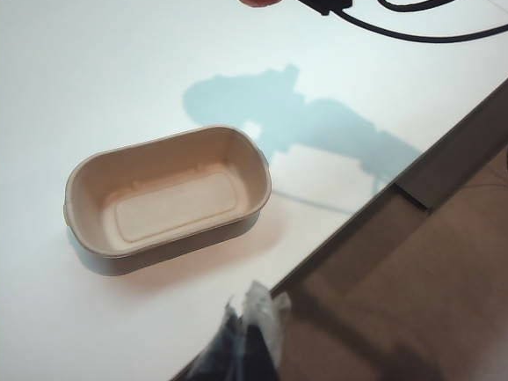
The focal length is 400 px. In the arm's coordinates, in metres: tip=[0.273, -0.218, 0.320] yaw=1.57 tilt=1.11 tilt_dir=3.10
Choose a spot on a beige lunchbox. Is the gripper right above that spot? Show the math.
Beige lunchbox: at (78, 183)
Where the gripper would land: below the picture
Offset right in the picture ≈ -0.164 m
Offset up in the picture ≈ 0.182 m
Picture right, in the arm's axes = (cos(yaw), sin(yaw)) = (cos(1.57), sin(1.57)) = (0.001, 1.000)
Picture up, in the arm's axes = (-sin(yaw), cos(yaw)) = (-1.000, 0.001)
Move = offset right × picture right + offset up × picture up = -0.164 × (0.001, 1.000) + 0.182 × (-1.000, 0.001) = (-0.182, -0.164) m
Target = tip + move = (0.273, -0.218) + (-0.182, -0.164) = (0.091, -0.382) m
Distance to move = √((-0.182)² + (-0.164)²) = 0.245 m
Lined up (within 0.02 m)? 0.245 ≥ 0.02, so no
